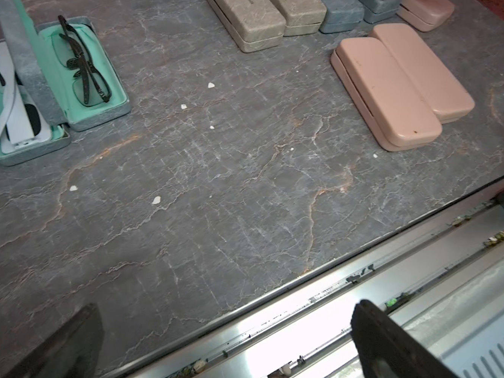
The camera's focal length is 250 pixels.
the lid at x=445, y=94 vertical offset from gripper line, end-effector frame (inches; use signs: + is up)	0.9
side shift to align with the teal case at x=25, y=50 (inches; use signs: + is right)	-6.4
Camera frame vertical offset sign from the gripper's centerline for the teal case at x=25, y=50	up
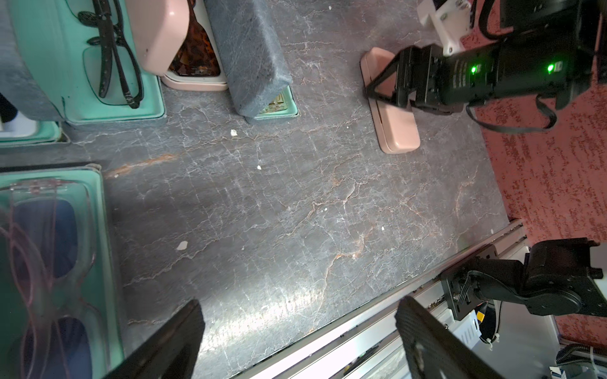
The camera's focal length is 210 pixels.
the lid at x=159, y=19 vertical offset from gripper line, end-effector frame (inches; use signs: + is up)	4.7
side shift to align with the lid at x=159, y=19 (inches; positive means right)	-3.8
Camera frame vertical offset sign from the gripper's centerline for the pink case at x=395, y=124	up
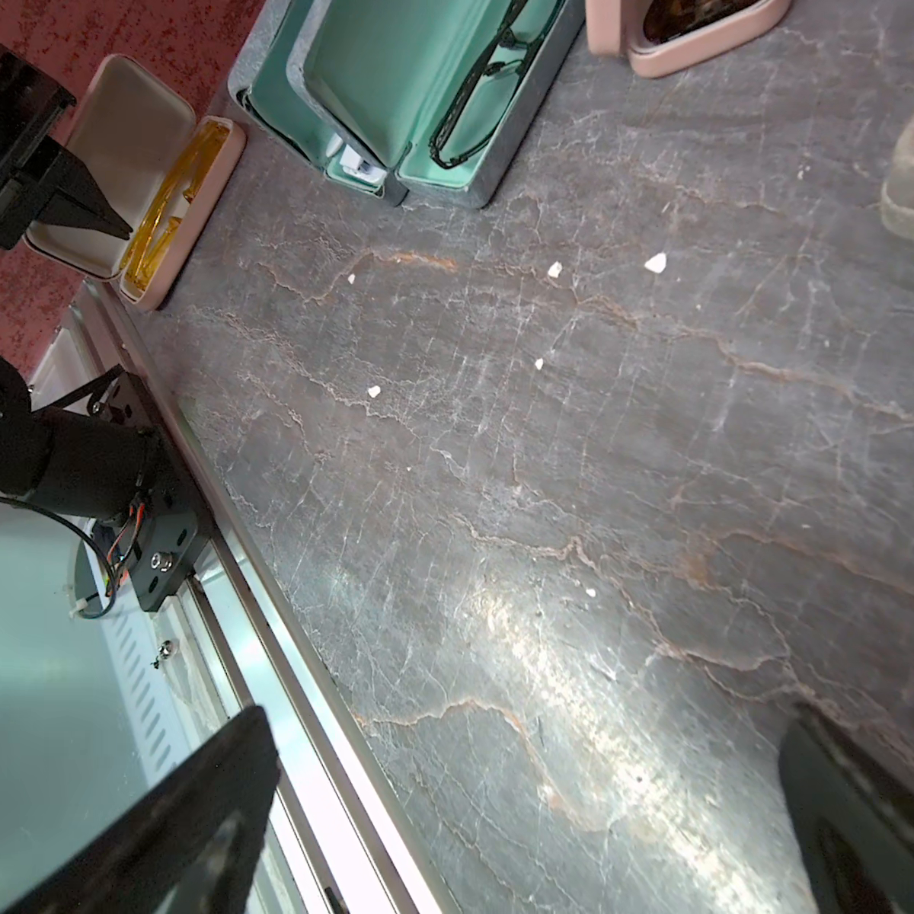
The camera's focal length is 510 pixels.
the pink case at x=605, y=33 vertical offset from gripper line, end-effector frame (inches; positive means up)	5.4
side shift to align with the teal case at x=356, y=74 (inches; positive means right)	-3.4
Camera frame vertical offset sign from the gripper's centerline for the teal case at x=356, y=74	up
